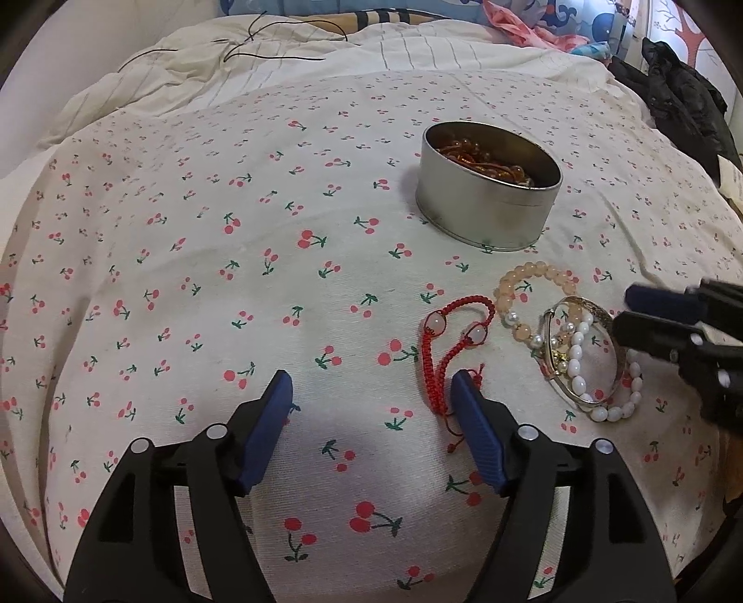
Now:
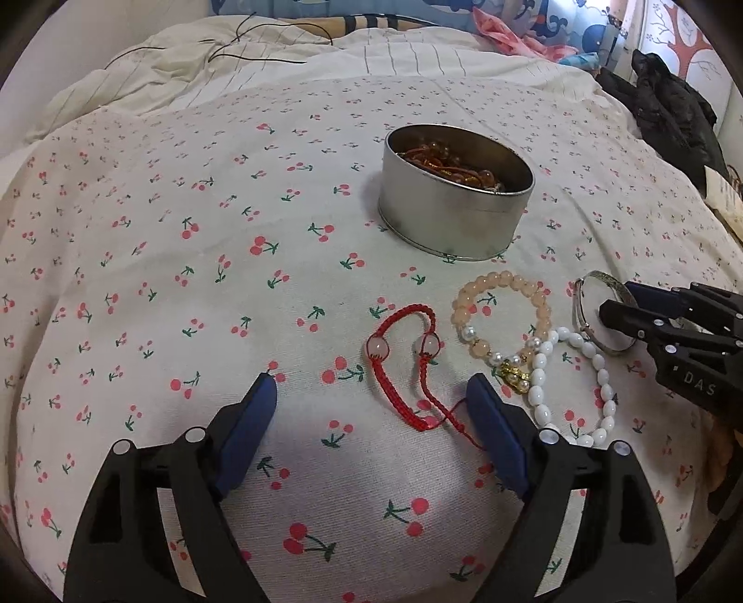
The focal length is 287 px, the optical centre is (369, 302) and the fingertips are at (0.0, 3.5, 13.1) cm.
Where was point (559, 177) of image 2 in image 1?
[581, 170]
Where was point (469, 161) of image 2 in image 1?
[499, 157]
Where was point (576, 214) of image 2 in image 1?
[599, 202]
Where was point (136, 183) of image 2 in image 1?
[166, 181]
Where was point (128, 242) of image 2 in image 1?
[165, 239]
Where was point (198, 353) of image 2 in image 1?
[250, 344]
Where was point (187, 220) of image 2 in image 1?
[228, 215]
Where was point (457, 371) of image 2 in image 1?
[503, 352]
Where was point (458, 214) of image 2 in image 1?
[493, 208]
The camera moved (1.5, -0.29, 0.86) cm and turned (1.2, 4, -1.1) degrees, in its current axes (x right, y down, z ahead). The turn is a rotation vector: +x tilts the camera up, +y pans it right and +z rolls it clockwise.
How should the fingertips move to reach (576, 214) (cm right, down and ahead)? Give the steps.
In image 1: (599, 202)
Lens distortion: too large to triangulate
Depth ≈ 18.4 cm
Right of the camera ≈ 17.2 cm
Down from the camera ≈ -7.4 cm
From the fingertips = (right, down, depth) - fingertips = (17.2, -7.4, 18.4) - (0.0, 3.5, 13.1) = (17.2, -10.9, 5.3) cm
Between the fingers? no
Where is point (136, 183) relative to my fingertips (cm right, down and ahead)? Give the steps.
In image 1: (166, 181)
Lens distortion: too large to triangulate
Depth ≈ 18.3 cm
Right of the camera ≈ -21.7 cm
Down from the camera ≈ -11.1 cm
From the fingertips = (right, down, depth) - fingertips = (-21.7, -11.1, 18.3) - (0.0, 3.5, 13.1) = (-21.7, -14.6, 5.2) cm
Between the fingers? no
